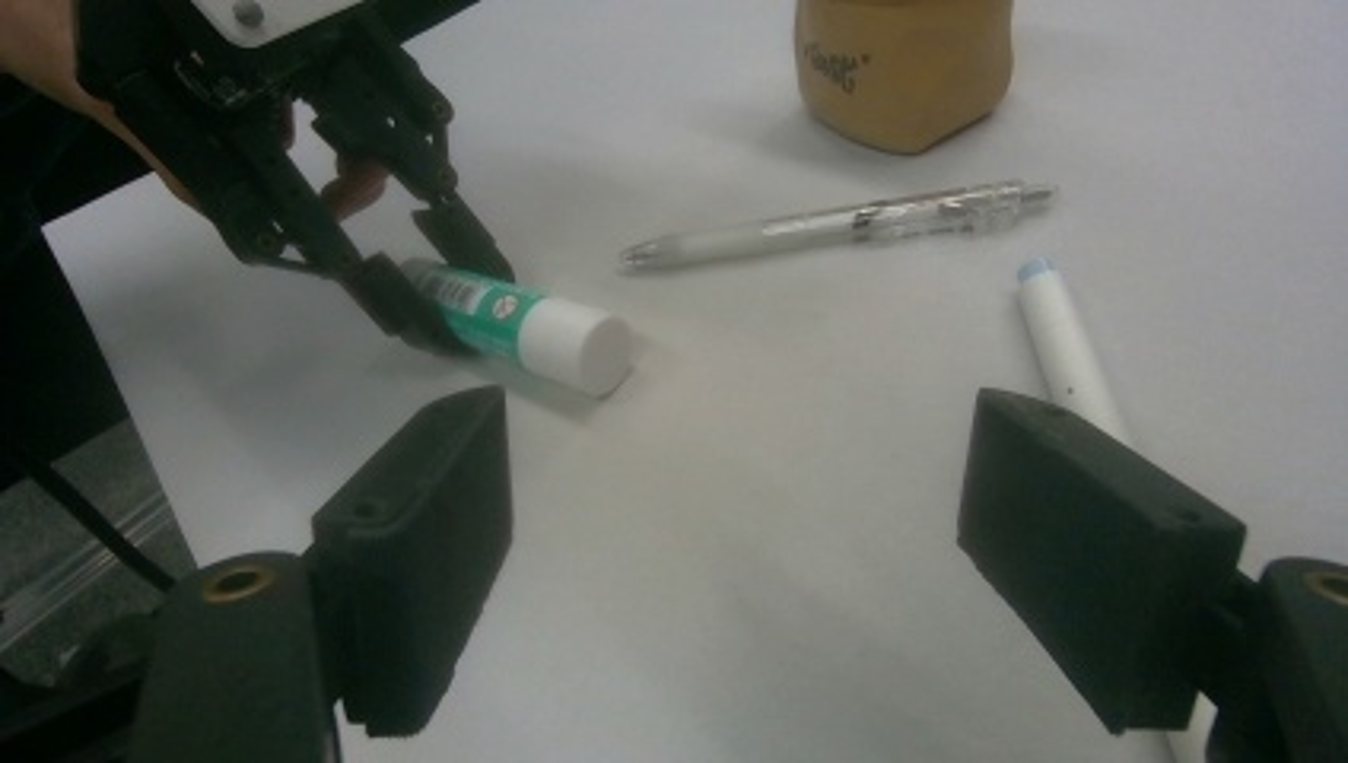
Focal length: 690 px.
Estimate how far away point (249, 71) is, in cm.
18.7
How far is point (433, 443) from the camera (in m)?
0.08
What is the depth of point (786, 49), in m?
0.35
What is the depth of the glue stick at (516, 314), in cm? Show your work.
Real size ≈ 2.2 cm
Edge pixels: (500, 356), (526, 291)
Size in the image = √((526 - 500)² + (356 - 291)²) = 70 px
Distance from the camera = focal length × real size / size in the image = 690 × 2.2 / 70 = 21.7 cm
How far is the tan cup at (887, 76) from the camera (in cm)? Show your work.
Real size ≈ 7.9 cm
Edge pixels: (799, 76), (1009, 76)
Size in the image = 1009 - 799 = 210 px
Distance from the camera = focal length × real size / size in the image = 690 × 7.9 / 210 = 26.0 cm
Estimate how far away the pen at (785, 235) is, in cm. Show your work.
Real size ≈ 14.8 cm
Edge pixels: (621, 259), (1046, 198)
Size in the image = √((1046 - 621)² + (259 - 198)²) = 429 px
Distance from the camera = focal length × real size / size in the image = 690 × 14.8 / 429 = 23.8 cm
